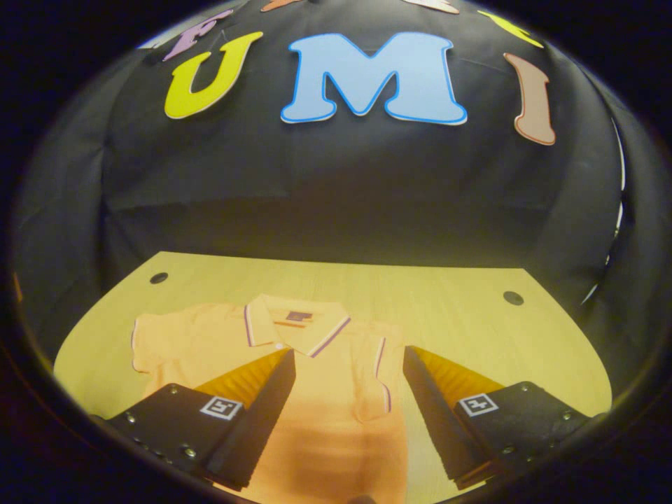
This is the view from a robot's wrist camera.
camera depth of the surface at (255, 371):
4 inches
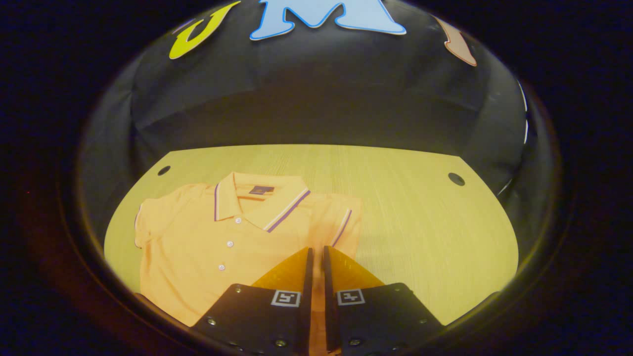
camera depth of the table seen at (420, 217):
8 inches
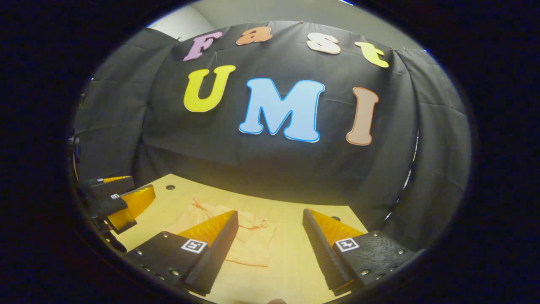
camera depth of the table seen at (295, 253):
12 inches
